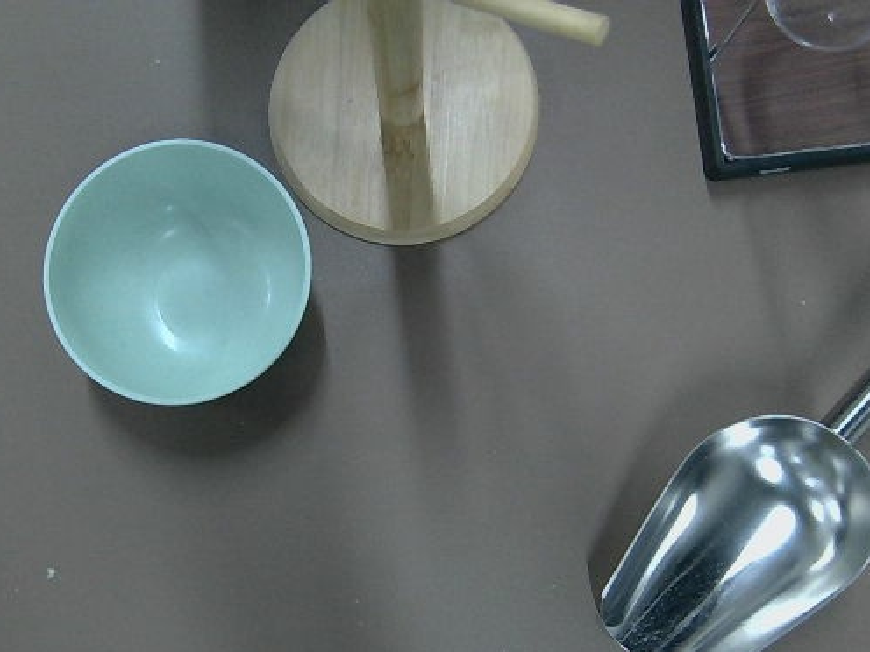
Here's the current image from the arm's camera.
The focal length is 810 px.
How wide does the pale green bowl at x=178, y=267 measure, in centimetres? I'd estimate 13.3 centimetres.
